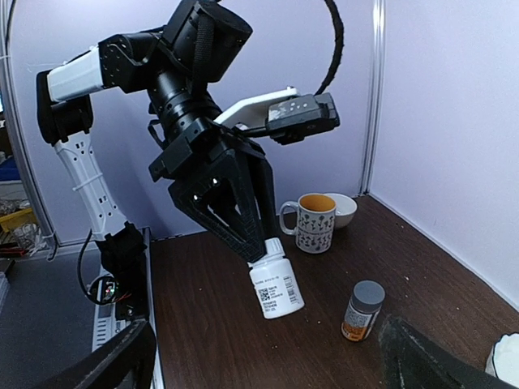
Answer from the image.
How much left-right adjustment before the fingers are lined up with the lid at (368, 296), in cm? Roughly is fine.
My estimate is 16 cm to the right.
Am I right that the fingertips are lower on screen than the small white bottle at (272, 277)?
Yes.
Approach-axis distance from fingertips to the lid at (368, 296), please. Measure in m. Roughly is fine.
Something like 0.22 m.
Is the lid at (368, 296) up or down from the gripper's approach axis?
Move down.
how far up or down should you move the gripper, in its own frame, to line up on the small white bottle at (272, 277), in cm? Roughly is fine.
You'd move 4 cm down.
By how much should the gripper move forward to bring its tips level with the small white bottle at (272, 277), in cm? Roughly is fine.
9 cm or so.
